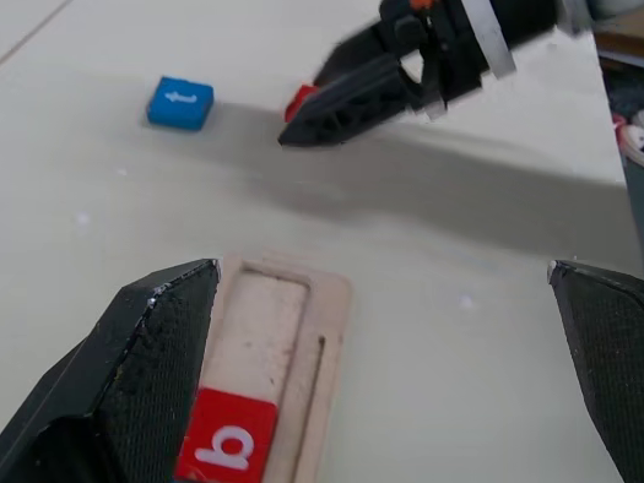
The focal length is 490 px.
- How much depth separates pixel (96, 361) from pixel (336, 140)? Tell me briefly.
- I'd say 180 mm.
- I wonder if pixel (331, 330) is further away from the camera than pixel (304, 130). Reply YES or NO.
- NO
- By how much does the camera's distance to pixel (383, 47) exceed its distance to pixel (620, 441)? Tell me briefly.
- 148 mm more distance.
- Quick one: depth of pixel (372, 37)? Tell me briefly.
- Close to 228 mm.
